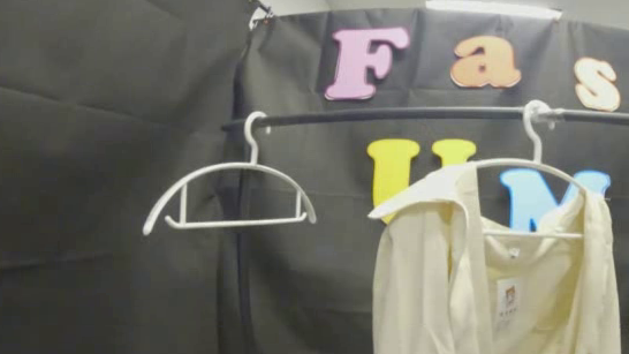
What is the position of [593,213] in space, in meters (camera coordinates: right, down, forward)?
(0.384, 0.053, 0.401)

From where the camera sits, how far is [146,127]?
0.989m

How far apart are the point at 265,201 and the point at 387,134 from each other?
452 mm

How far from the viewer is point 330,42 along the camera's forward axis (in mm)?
1278

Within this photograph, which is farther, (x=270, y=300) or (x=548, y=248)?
(x=270, y=300)

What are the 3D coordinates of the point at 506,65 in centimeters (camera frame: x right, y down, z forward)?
(61.1, -45.0, 106.9)

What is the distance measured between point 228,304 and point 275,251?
0.260 m

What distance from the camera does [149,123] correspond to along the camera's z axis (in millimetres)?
998

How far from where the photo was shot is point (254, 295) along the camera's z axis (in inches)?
43.88

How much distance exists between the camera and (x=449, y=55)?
1.139 meters

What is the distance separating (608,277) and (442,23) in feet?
3.705

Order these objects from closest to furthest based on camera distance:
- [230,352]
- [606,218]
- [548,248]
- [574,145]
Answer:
[606,218], [548,248], [574,145], [230,352]

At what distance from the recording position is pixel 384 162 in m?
1.104

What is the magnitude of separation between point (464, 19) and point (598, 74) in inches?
21.16

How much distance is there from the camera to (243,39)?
4.477 feet

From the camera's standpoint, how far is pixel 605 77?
94.0cm

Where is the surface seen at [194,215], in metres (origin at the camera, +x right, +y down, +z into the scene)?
(-0.385, 0.121, 1.110)

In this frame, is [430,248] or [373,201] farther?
[373,201]

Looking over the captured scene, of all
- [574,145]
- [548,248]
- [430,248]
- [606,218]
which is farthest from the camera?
[574,145]

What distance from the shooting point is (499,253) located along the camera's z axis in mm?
440

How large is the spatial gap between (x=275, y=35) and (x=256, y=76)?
0.218m

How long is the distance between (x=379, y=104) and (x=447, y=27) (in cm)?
42.2

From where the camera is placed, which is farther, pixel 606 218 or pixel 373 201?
pixel 373 201
